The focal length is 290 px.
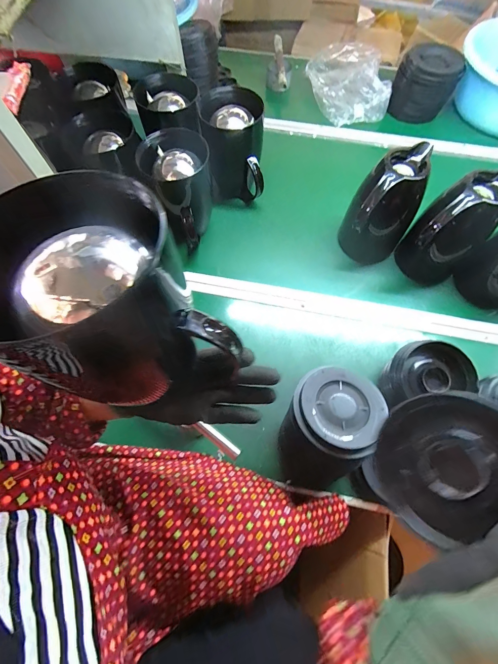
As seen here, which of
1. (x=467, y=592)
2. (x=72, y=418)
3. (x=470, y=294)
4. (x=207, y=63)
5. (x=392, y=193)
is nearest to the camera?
(x=467, y=592)

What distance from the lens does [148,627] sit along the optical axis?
364mm

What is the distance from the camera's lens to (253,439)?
0.51 meters

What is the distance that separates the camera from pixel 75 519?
0.25 metres

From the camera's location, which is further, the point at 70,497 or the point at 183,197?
the point at 183,197

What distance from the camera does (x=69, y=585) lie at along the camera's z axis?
0.23 metres

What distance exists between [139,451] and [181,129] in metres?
0.58

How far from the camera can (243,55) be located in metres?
0.90

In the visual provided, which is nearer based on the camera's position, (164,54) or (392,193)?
(392,193)

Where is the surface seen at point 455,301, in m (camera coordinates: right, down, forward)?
(0.457, -0.068, 0.646)

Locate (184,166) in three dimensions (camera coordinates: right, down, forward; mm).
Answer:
(-121, -313, 552)

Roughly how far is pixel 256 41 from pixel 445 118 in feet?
3.38

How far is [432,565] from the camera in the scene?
21.0 cm

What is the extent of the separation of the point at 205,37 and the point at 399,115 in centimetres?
58.9

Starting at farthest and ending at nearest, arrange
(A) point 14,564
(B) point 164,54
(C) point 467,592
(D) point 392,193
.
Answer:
(B) point 164,54, (D) point 392,193, (A) point 14,564, (C) point 467,592

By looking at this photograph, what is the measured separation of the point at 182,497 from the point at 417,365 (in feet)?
1.33

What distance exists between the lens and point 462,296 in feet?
2.12

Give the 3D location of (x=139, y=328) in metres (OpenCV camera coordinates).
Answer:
(-0.098, -0.003, 0.262)

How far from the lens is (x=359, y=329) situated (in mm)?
620

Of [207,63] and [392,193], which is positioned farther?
[207,63]

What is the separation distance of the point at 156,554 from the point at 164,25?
0.99 m

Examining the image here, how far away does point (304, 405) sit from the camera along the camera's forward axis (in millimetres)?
372

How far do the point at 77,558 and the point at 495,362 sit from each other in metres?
0.70
